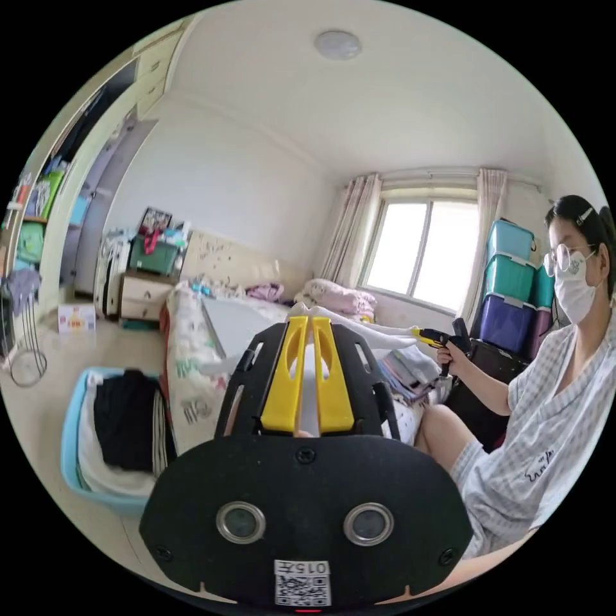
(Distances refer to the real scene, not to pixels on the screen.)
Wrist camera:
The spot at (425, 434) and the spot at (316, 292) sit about 1.8m from each other.
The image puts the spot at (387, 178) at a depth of 2.3m.
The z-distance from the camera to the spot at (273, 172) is 2.3m.
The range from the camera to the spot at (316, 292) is 2.2m.
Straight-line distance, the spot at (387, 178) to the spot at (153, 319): 3.8m.
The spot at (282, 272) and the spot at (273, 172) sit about 1.6m from each other.
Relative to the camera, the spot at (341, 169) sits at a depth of 2.6m.
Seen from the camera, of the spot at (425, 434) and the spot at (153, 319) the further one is the spot at (153, 319).
